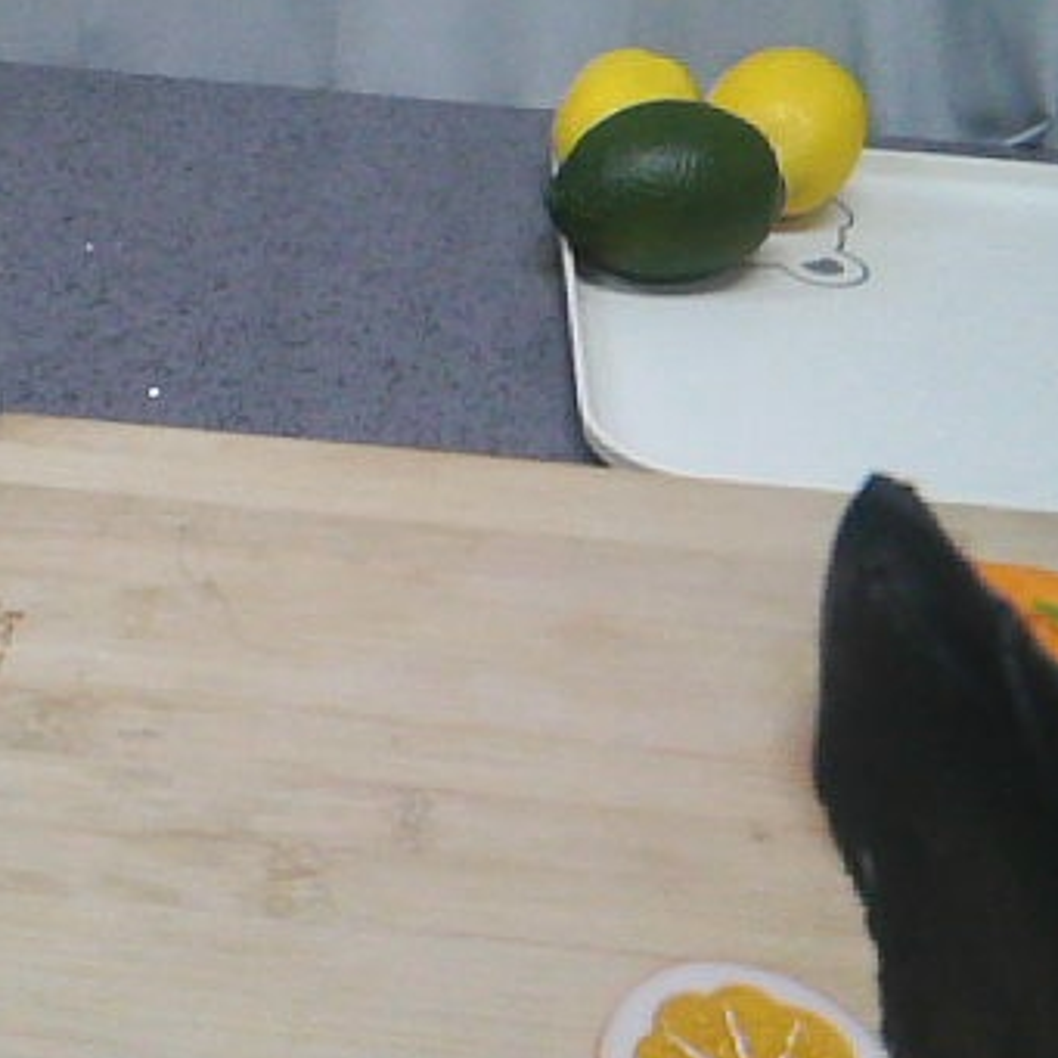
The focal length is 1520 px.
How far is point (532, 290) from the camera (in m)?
0.577
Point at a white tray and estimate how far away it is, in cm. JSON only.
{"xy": [994, 330], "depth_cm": 56.4}
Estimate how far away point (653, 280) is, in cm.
58.1
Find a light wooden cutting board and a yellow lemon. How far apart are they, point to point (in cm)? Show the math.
Light wooden cutting board: pixel (274, 786), depth: about 33.5 cm
Yellow lemon: pixel (808, 103), depth: about 60.1 cm
Offset across the image: about 27.3 cm
Depth offset = 60.1 - 33.5 = 26.6 cm
Total distance = sqrt(offset across the image^2 + depth offset^2) = sqrt(27.3^2 + 26.6^2) = 38.1 cm
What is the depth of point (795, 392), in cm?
51.9
